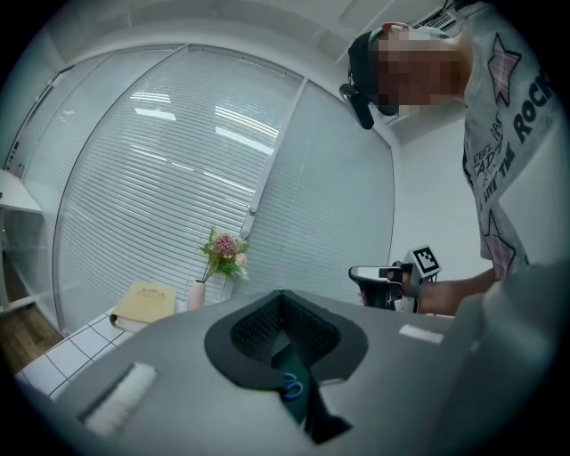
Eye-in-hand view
(1) Which one is less deep in the scene, pixel (372, 299) or pixel (378, 223)?
Solution: pixel (372, 299)
(2) Pixel (179, 294) is how far from the camera in centimeters?
Solution: 43.8
(3) Distance, pixel (389, 189) to pixel (378, 223) in centimeters?
Solution: 40.4
(4) Using depth, how far is pixel (372, 299) from pixel (262, 289) in centimeters?
Solution: 44.4
